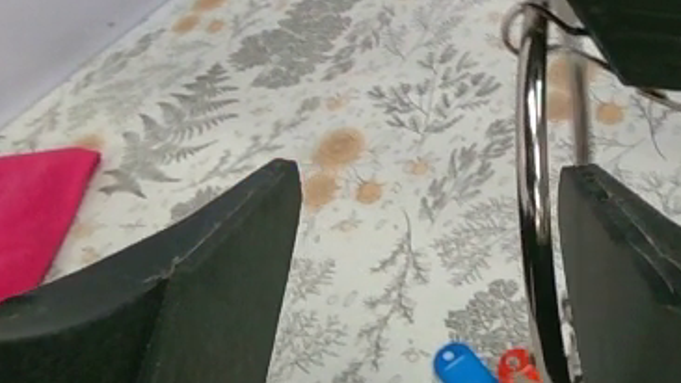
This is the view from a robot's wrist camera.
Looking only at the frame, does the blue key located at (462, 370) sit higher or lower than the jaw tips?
Lower
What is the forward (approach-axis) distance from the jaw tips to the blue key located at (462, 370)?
0.046 metres
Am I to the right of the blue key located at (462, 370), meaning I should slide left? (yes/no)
No
